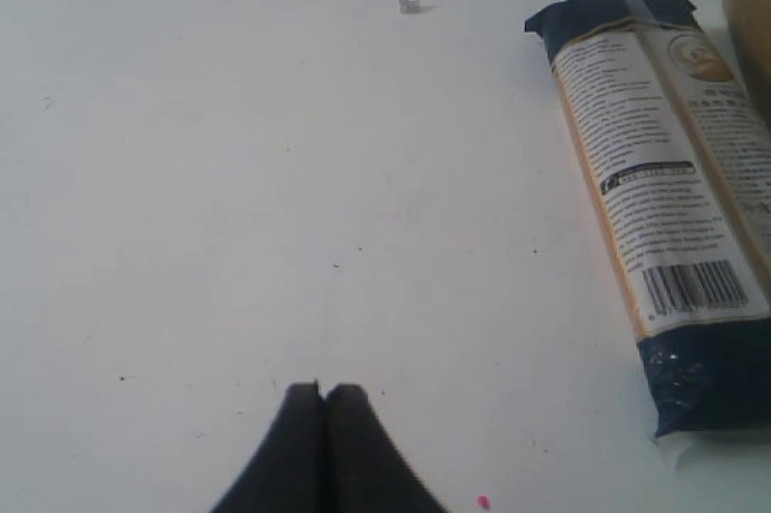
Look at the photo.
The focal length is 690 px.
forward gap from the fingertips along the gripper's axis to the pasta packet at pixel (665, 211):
19.3 centimetres.
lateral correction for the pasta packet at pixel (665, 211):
Right.
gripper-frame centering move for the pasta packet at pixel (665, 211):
Right by 15.2 centimetres; down by 2.1 centimetres.
